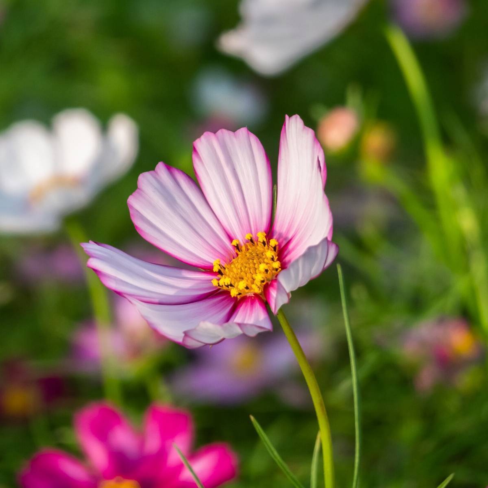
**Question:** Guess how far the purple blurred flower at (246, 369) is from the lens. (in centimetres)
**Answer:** 42.7 cm

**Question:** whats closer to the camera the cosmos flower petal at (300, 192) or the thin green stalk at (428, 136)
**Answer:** the cosmos flower petal

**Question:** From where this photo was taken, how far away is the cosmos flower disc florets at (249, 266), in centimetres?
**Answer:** 24.2 cm

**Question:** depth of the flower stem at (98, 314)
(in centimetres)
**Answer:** 36.1 cm

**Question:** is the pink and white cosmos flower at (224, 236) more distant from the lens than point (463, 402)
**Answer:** no

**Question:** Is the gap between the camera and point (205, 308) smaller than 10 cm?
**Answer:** no

